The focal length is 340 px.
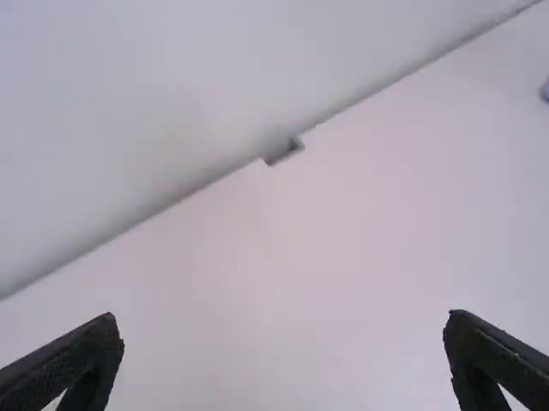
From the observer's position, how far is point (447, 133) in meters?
0.48

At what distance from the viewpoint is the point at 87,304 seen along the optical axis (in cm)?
41.5

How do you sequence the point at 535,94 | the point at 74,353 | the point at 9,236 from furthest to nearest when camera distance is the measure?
the point at 535,94, the point at 9,236, the point at 74,353

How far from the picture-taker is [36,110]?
35.4 centimetres

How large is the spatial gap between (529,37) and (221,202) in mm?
595

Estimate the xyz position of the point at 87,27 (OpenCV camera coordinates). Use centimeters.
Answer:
(-19.4, -18.1, 33.0)

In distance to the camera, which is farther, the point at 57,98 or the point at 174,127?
the point at 174,127

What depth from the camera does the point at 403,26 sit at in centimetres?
52.6

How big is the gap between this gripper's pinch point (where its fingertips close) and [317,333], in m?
0.28

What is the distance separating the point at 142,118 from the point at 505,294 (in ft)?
1.51

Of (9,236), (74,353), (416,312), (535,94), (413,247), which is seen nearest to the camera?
(74,353)

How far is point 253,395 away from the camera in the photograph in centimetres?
32.6

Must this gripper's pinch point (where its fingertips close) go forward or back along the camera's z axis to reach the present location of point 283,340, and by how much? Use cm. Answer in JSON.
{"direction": "forward", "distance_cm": 25.6}

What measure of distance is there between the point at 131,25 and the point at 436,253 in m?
0.41

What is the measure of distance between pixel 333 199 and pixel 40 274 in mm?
423

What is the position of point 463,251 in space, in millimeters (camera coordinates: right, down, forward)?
(205, 48, 374)

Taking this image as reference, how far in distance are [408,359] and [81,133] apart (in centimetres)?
43.6

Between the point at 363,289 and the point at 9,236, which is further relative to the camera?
the point at 9,236

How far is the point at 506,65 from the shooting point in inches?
21.32

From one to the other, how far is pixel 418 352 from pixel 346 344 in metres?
0.07

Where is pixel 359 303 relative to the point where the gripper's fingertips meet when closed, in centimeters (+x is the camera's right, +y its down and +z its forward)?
(8.4, 6.8, 26.6)

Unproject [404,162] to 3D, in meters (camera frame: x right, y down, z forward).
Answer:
(0.169, -0.064, 0.462)

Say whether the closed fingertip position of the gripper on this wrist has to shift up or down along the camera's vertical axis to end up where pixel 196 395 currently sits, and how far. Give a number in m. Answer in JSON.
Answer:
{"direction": "down", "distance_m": 0.153}

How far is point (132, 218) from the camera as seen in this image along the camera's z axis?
50.8cm

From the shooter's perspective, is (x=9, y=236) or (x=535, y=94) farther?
(x=535, y=94)

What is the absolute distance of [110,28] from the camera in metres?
0.34

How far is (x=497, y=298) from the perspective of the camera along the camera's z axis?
0.34 meters
